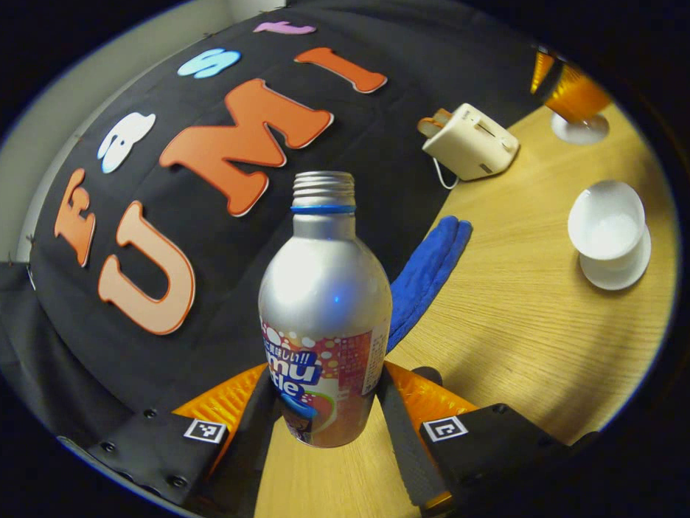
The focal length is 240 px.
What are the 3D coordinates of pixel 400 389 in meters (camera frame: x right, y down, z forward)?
(0.029, 0.072, 0.098)

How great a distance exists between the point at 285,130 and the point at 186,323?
1.684 feet

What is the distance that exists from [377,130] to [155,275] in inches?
24.29

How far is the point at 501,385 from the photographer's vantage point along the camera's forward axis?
133mm

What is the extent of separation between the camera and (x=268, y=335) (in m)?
0.092

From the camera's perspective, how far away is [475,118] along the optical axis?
0.339 metres

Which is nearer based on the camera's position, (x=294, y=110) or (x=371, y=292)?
(x=371, y=292)

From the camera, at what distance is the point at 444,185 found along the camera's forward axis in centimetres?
52.9

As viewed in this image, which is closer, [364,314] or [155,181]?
[364,314]

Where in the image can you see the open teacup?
[608, 225]

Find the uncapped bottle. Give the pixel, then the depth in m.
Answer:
(324,313), 0.081 m

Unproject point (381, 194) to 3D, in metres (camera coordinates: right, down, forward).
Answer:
(0.081, -0.158, 0.491)

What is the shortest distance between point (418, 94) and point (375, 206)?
370 millimetres

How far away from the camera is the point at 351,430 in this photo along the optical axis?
10.8 cm

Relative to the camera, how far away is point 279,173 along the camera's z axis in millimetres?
427

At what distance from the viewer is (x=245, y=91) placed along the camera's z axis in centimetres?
39.6

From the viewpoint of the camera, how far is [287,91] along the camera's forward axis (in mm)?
421

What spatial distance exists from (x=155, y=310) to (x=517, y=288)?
0.612 metres
